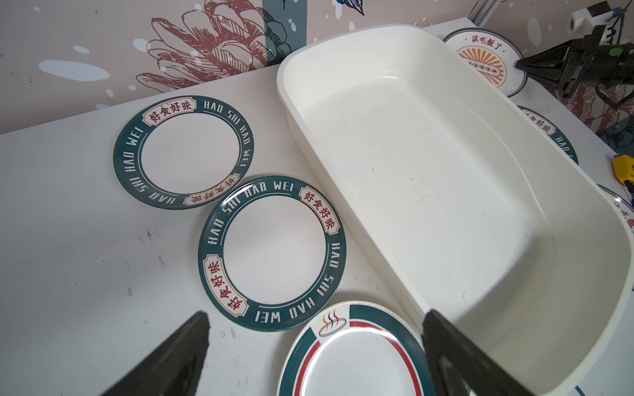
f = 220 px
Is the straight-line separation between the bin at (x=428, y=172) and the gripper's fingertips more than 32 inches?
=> No.
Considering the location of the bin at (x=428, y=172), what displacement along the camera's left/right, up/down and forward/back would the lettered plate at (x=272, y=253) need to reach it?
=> Right by 9.7 inches, up by 4.2 inches, forward by 3.7 inches.
